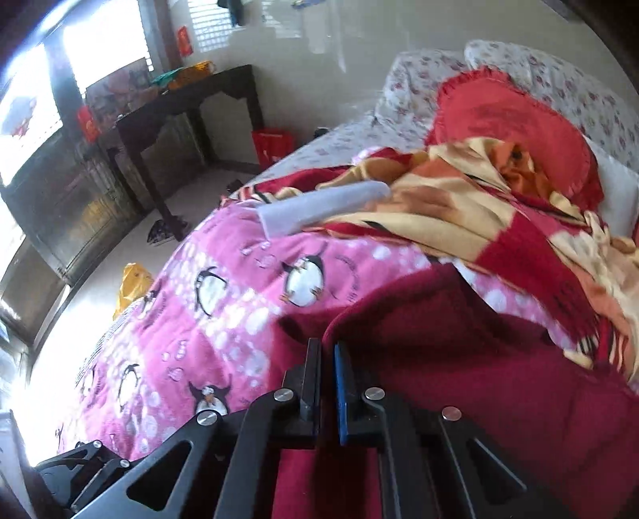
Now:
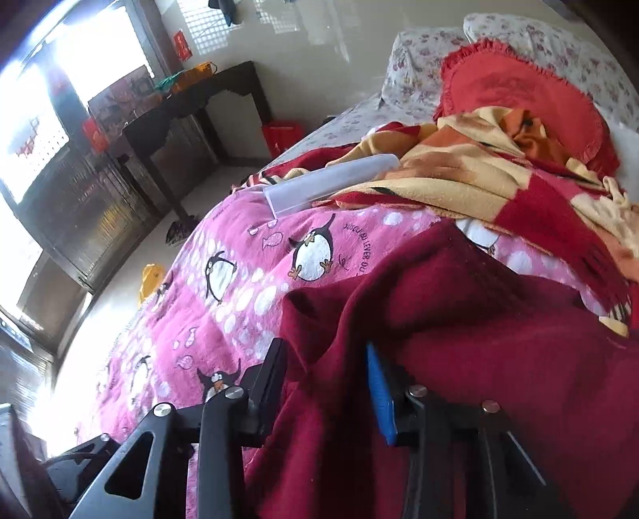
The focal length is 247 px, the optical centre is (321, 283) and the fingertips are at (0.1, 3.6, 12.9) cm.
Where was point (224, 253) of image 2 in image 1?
[215, 269]
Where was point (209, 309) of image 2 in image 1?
[198, 323]
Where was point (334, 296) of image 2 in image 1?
[323, 322]
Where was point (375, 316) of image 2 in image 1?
[361, 344]
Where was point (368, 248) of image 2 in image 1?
[357, 280]
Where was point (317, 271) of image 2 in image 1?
[308, 298]
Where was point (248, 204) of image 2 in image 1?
[241, 221]
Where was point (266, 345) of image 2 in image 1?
[258, 364]
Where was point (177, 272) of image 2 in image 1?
[166, 280]
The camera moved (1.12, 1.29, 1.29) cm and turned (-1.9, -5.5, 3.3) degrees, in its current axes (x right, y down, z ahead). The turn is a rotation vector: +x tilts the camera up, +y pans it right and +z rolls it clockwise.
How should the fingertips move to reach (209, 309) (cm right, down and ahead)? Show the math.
In image 1: (198, 323)
Lens distortion: too large to triangulate
Depth ≈ 22.5 cm
Right of the camera ≈ -11.1 cm
Down from the camera ≈ 2.6 cm
Offset = (right, down, depth) - fingertips = (-11.1, 2.6, 22.5) - (0.1, 3.6, 12.9) = (-11.2, -1.0, 9.6) cm
If I closed now, would that point be between the fingertips? no
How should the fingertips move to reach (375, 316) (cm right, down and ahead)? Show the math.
In image 1: (361, 344)
Lens distortion: too large to triangulate
Depth ≈ 11.3 cm
Right of the camera ≈ 2.6 cm
Down from the camera ≈ 1.6 cm
Offset = (right, down, depth) - fingertips = (2.6, 1.6, 11.3) - (0.1, 3.6, 12.9) = (2.5, -2.0, -1.6) cm
If I closed now, would that point be between the fingertips? no
